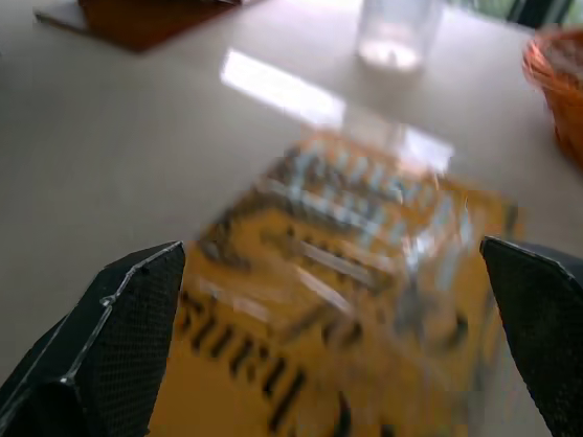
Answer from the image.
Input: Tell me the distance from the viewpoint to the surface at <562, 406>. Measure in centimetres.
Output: 7.1 cm.
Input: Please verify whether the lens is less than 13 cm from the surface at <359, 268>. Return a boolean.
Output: False
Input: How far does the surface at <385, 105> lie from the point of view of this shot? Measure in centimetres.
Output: 37.6 cm.
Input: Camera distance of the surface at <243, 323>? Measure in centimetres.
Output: 19.2 cm.
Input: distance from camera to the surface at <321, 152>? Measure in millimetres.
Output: 304 mm.
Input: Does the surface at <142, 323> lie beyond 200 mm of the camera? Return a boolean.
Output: False
